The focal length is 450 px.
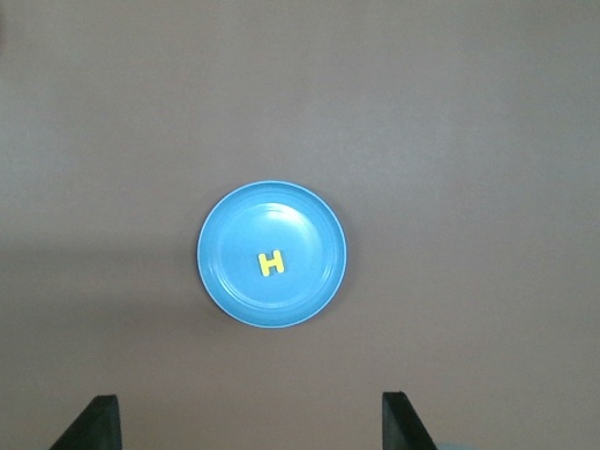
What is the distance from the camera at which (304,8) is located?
595 mm

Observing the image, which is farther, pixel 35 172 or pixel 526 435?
pixel 526 435

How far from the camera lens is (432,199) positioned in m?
0.619

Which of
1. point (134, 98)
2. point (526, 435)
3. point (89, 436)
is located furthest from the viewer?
point (526, 435)

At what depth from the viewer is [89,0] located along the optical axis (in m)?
0.581

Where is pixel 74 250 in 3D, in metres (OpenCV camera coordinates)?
(-0.313, 0.036, 0.602)

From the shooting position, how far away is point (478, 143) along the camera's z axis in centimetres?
61.7

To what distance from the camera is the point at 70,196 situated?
59.7 cm

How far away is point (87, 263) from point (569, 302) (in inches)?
26.69

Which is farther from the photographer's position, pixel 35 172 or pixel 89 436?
pixel 35 172

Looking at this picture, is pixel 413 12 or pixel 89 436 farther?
pixel 413 12

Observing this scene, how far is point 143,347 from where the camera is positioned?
615 millimetres

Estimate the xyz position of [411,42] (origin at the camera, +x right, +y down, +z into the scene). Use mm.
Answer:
(147, -243, 605)

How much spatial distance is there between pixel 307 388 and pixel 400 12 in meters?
0.530

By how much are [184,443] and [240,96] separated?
497 mm

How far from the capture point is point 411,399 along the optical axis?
63.8 cm

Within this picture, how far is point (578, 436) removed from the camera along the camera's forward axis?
25.69 inches

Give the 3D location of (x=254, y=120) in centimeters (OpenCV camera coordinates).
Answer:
(-6.2, -14.0, 60.2)

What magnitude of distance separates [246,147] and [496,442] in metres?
0.556

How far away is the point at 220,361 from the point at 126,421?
0.541ft

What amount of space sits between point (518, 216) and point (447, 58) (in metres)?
0.236

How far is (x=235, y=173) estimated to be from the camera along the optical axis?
605mm

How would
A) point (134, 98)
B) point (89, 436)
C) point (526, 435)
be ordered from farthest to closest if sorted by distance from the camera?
point (526, 435), point (134, 98), point (89, 436)
